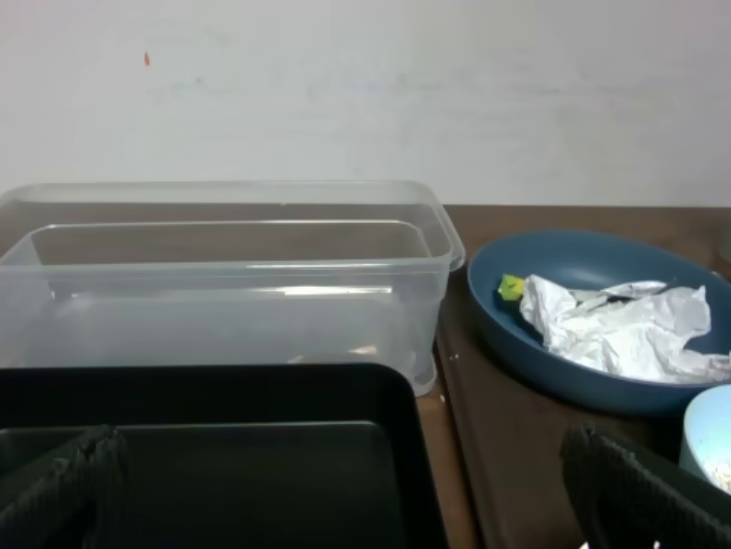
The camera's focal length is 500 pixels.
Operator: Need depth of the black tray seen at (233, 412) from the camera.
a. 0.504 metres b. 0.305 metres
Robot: b
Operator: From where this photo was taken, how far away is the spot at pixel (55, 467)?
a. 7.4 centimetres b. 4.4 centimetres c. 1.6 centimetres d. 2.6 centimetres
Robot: a
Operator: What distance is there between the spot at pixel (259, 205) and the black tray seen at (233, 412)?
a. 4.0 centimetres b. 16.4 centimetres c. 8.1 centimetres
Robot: b
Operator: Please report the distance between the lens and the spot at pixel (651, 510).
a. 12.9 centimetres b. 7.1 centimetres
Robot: b
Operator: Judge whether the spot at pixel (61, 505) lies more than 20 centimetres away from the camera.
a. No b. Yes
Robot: a
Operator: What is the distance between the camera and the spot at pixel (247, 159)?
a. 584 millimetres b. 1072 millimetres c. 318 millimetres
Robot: a
